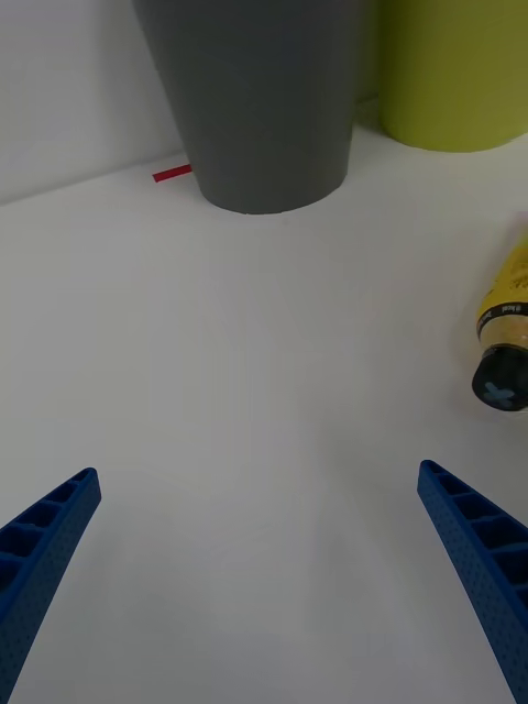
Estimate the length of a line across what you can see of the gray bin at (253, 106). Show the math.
Actual size ~ 15.5 cm
Edge pixels: (172, 106), (353, 106)
Apparent size = 353 - 172 = 181 px
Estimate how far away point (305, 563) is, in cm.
21.3
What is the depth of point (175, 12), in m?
0.281
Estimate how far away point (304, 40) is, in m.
0.292
